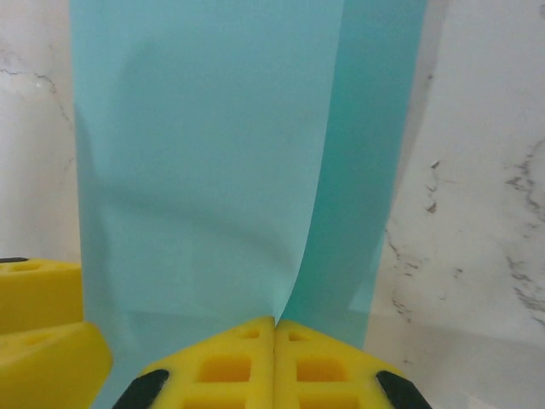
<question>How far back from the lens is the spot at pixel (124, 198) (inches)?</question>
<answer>It's 5.2 in away.</answer>
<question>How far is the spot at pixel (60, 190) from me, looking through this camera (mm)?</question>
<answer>That's 157 mm.</answer>
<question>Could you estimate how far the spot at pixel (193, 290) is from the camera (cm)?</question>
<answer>It's 12.4 cm away.</answer>
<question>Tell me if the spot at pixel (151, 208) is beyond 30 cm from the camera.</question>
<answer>No.</answer>
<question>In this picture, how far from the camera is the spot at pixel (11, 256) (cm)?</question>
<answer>19.0 cm from the camera.</answer>
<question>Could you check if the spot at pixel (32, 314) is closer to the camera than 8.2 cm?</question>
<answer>No.</answer>
